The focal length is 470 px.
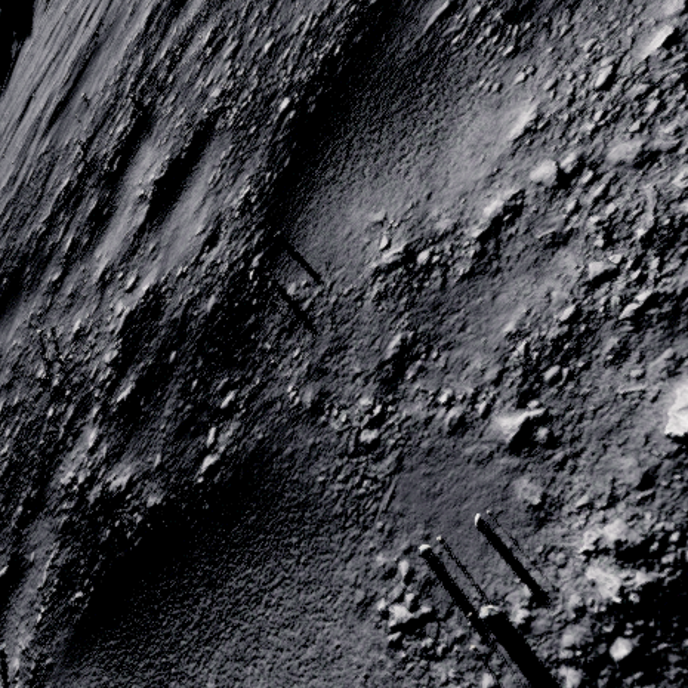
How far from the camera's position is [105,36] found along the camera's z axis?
5.15 meters

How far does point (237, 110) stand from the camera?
2.32m

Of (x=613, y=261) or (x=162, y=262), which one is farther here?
(x=162, y=262)

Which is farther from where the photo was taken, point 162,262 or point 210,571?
point 162,262

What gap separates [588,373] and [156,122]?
10.3ft

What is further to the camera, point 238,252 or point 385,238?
point 238,252

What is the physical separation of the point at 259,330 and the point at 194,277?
619 millimetres

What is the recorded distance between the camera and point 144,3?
4418 millimetres

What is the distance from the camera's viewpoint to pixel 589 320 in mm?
904

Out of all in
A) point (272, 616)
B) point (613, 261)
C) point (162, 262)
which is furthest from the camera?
point (162, 262)

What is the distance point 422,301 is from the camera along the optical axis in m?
1.19

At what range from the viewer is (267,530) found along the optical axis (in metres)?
1.26

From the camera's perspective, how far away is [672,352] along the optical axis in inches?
31.3

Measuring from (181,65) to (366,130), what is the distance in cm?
217

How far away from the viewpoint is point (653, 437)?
2.52 feet

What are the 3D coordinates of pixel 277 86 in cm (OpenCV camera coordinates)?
(-29, -109, 212)

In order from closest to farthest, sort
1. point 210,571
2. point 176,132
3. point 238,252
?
point 210,571 → point 238,252 → point 176,132

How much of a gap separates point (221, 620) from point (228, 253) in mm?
1315

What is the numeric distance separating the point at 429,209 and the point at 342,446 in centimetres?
66

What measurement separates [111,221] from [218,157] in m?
1.19

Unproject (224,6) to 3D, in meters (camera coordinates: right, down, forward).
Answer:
(-0.70, -1.95, 2.93)

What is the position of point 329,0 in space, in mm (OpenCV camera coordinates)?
(-63, -1390, 2063)

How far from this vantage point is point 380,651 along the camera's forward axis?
3.05 feet
